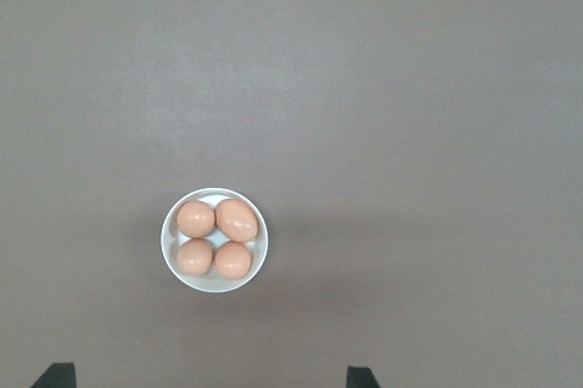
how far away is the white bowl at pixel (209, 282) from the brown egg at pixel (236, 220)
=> 3.0 in
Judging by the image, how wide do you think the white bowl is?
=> 4.7 in
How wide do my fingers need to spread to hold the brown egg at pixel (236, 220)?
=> 2.1 in
